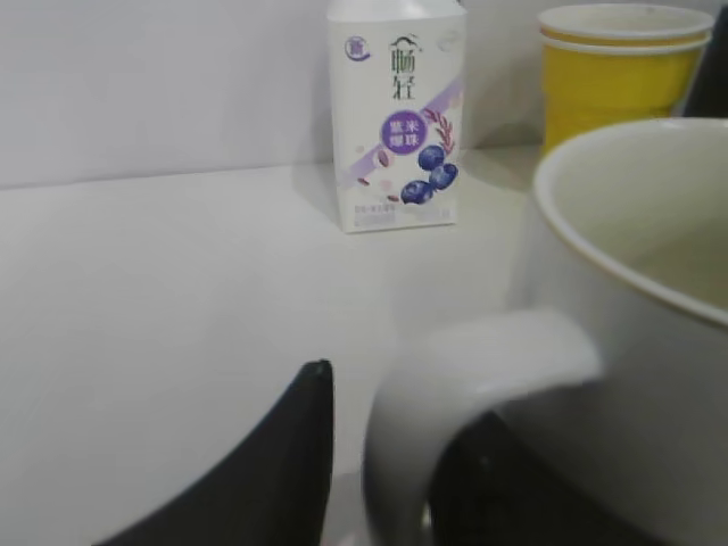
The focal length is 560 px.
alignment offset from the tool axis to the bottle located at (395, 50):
right 0.9 centimetres, up 6.8 centimetres
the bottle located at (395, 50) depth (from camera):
22.1 centimetres
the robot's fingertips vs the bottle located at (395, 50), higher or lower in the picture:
lower
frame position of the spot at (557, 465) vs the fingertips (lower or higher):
lower
